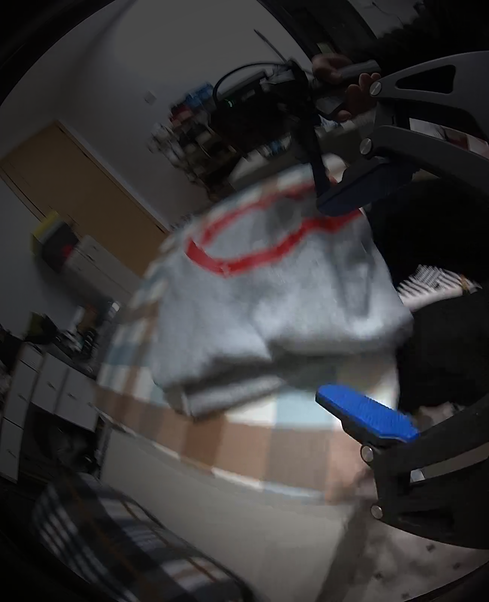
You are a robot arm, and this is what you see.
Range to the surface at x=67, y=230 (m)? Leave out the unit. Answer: 1.24
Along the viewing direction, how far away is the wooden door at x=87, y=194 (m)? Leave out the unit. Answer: 1.38
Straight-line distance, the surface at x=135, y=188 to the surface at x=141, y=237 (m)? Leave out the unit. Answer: 0.48
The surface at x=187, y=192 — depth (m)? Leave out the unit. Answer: 1.68
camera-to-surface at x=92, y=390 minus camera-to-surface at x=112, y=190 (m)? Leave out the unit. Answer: -0.64
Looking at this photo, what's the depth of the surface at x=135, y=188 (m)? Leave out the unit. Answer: 1.64
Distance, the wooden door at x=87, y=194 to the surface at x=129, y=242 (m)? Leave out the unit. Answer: 0.62
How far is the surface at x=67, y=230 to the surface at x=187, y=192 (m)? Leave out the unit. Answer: 1.06
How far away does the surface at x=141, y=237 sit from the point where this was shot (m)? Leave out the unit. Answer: 1.89
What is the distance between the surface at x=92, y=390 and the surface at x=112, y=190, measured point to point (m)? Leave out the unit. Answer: 1.68
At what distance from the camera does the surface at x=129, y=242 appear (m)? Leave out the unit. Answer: 1.78
